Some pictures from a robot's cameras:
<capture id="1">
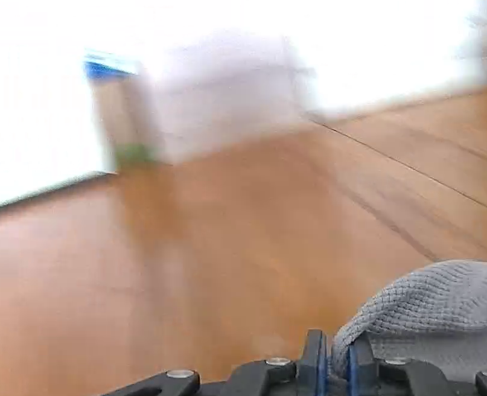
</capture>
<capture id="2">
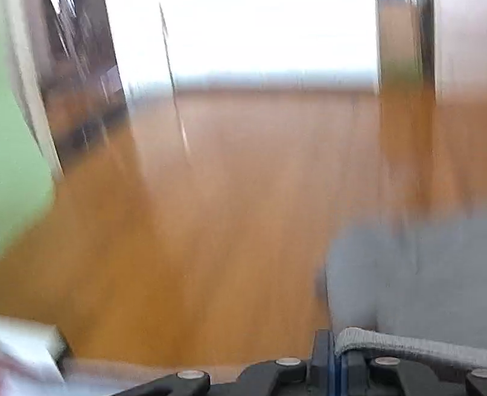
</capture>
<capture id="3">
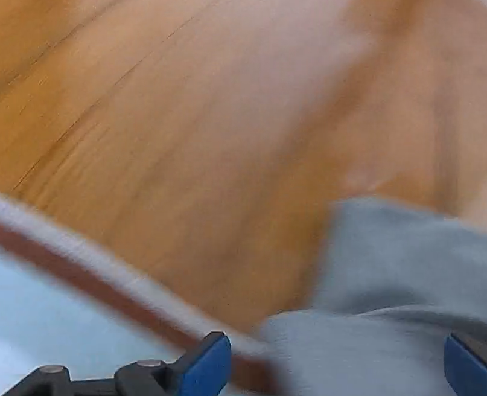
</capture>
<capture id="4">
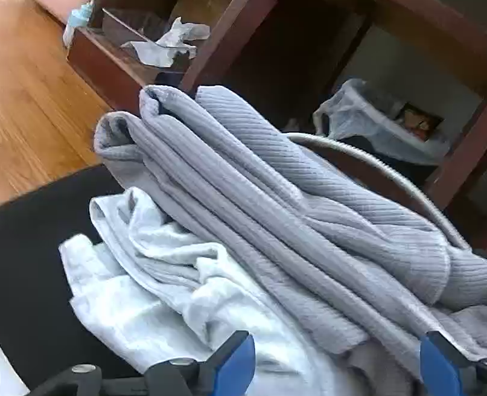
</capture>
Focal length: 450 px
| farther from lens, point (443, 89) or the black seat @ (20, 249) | point (443, 89) |
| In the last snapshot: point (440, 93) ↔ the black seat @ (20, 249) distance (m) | 0.884 |
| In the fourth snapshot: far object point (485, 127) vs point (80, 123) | point (80, 123) |
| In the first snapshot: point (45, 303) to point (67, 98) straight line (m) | 0.760 |
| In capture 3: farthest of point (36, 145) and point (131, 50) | point (131, 50) |
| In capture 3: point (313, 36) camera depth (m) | 0.436 |
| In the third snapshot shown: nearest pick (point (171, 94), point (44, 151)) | point (44, 151) |
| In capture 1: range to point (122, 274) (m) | 0.704 |
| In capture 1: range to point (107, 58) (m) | 1.228 |
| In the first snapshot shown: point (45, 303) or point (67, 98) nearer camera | point (45, 303) |
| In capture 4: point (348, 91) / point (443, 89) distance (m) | 0.292 |
